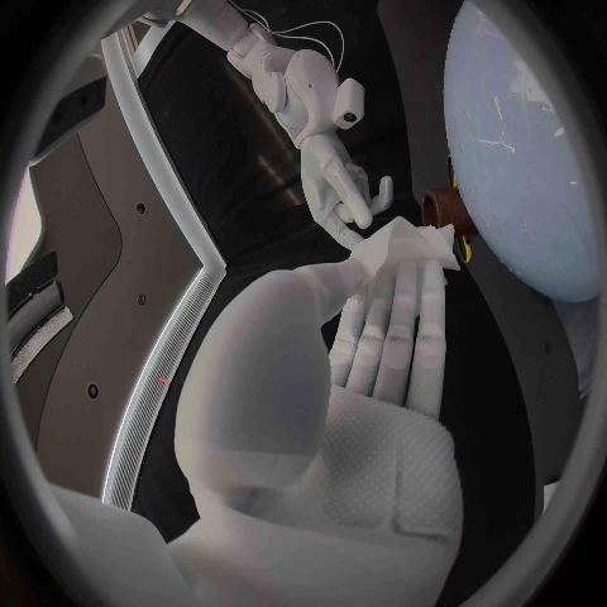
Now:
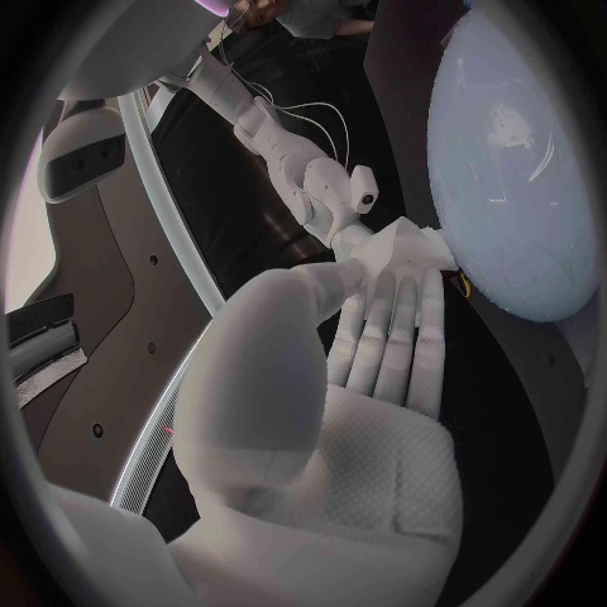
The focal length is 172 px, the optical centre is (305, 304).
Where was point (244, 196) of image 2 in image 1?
[237, 137]
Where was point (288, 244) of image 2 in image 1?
[283, 189]
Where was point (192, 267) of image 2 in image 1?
[182, 213]
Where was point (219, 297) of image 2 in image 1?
[210, 244]
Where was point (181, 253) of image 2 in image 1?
[170, 199]
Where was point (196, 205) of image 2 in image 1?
[186, 148]
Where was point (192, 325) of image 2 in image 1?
[182, 272]
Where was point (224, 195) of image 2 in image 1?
[216, 136]
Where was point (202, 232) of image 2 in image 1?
[192, 176]
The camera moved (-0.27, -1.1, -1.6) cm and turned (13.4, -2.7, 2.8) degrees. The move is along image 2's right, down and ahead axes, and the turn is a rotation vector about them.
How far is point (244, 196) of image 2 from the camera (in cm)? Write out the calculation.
Same point in image 1: (237, 137)
Lens distortion: too large to triangulate
Depth ≈ 106.4 cm
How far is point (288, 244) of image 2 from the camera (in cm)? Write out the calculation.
Same point in image 1: (283, 189)
Lens distortion: too large to triangulate
Depth ≈ 115.2 cm
